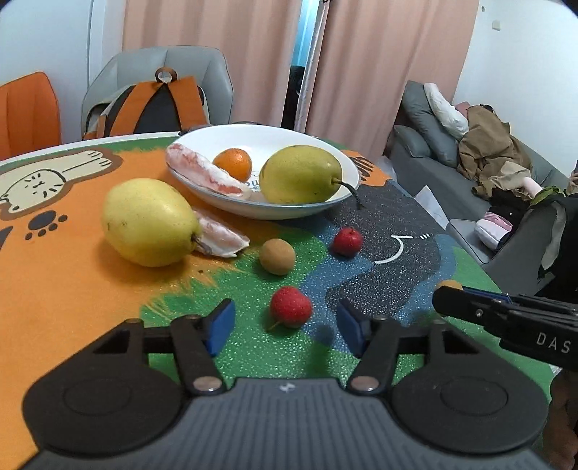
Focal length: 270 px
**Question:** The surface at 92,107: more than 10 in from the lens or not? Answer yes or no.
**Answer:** Yes

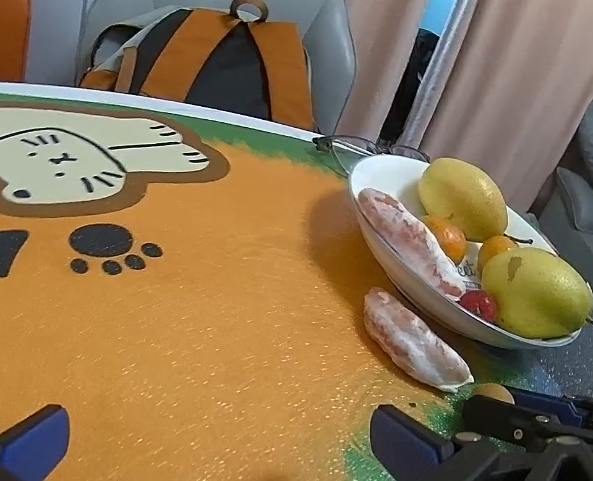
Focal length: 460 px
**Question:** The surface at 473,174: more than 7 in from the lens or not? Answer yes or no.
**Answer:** Yes

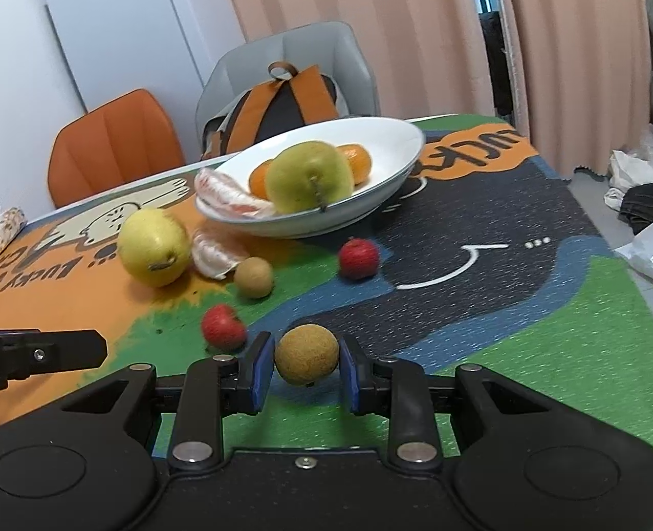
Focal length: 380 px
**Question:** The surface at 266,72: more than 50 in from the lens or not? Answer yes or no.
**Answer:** No

